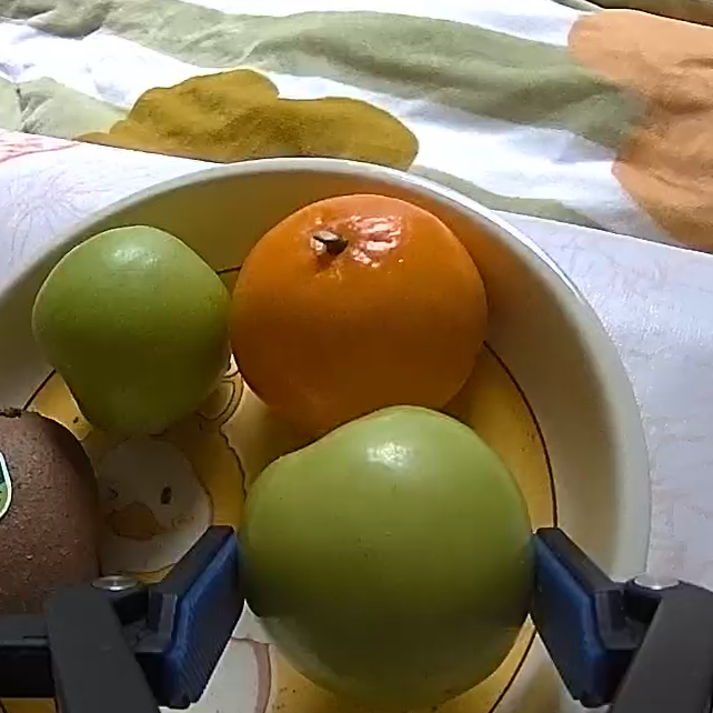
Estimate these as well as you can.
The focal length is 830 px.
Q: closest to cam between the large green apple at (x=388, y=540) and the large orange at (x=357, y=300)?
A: the large green apple
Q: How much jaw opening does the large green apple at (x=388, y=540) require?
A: 4.6 cm
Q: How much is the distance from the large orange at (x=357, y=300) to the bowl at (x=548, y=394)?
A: 5.3 cm
